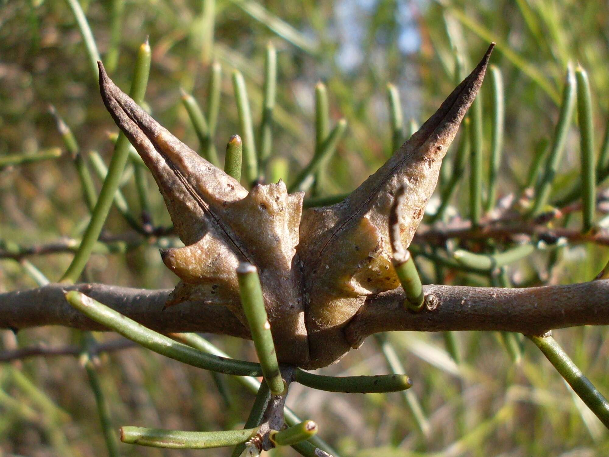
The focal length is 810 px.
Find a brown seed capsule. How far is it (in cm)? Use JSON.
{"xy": [285, 235], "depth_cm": 7.5}
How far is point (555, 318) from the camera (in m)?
0.07
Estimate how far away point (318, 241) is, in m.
0.08
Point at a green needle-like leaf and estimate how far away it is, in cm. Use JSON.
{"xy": [112, 173], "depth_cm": 9.1}
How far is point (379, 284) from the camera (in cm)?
7.5
